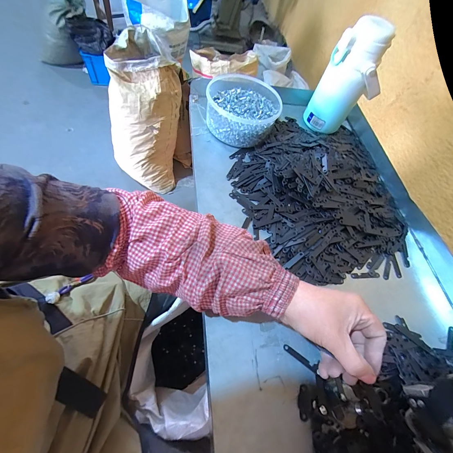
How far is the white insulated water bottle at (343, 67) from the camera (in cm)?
47.5
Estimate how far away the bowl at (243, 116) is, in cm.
48.5
